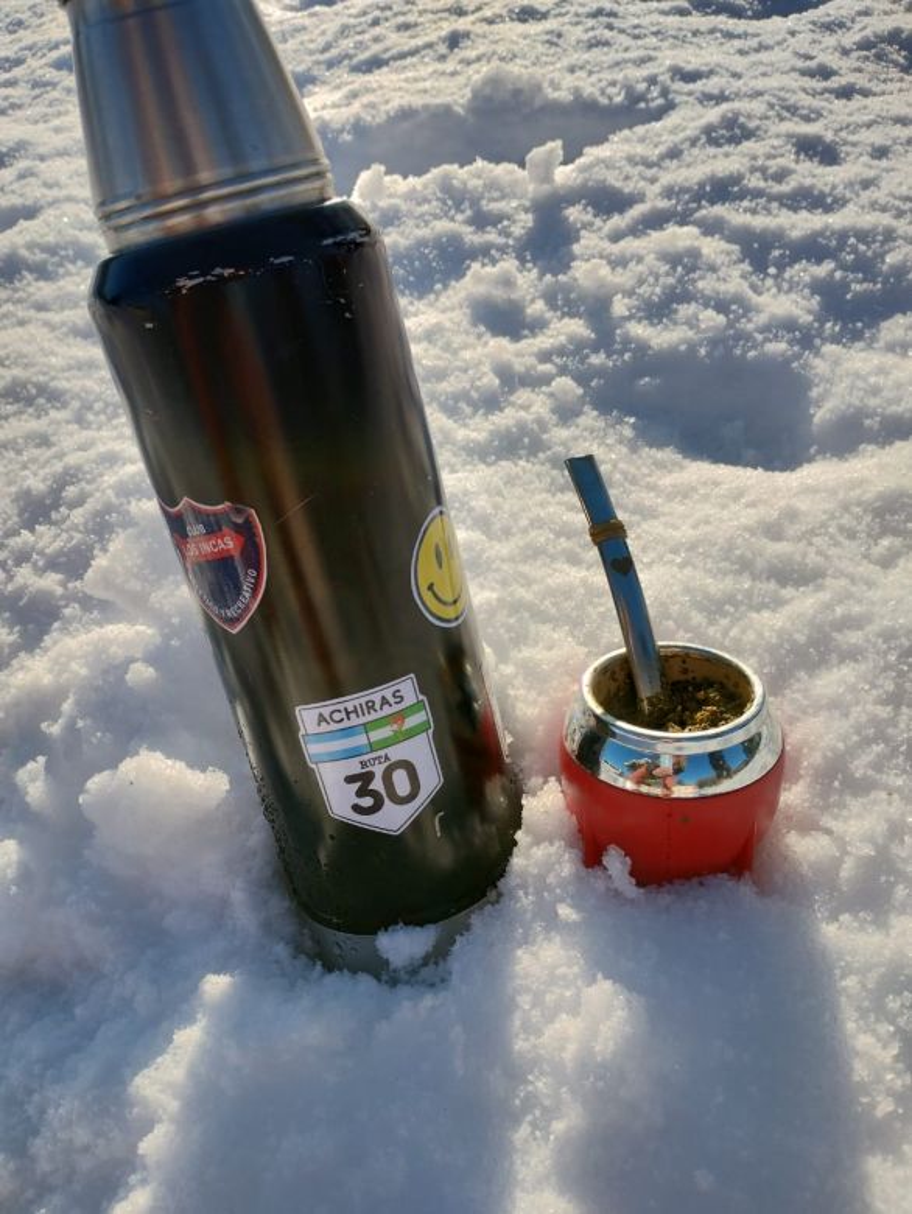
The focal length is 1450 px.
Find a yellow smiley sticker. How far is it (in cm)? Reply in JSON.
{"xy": [439, 571], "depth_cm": 55.4}
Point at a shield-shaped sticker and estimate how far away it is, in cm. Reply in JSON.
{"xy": [220, 557], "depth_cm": 52.8}
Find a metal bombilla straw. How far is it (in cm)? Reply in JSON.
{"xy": [621, 582], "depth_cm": 58.1}
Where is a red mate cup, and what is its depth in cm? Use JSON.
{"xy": [673, 772], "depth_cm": 54.7}
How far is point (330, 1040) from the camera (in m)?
0.552
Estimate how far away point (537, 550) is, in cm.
73.3
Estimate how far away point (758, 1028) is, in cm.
53.2
